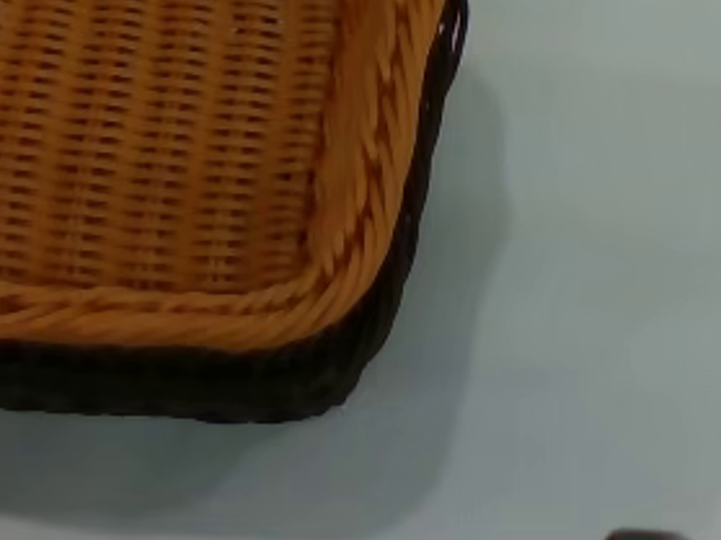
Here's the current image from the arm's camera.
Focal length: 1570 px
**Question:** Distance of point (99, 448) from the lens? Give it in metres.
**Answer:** 0.527

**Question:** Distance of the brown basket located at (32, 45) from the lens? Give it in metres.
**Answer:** 0.558

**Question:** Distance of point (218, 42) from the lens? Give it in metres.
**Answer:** 0.550

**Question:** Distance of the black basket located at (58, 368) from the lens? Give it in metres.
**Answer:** 0.453

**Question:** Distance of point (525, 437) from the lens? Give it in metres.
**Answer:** 0.511

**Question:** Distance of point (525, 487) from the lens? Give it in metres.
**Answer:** 0.502

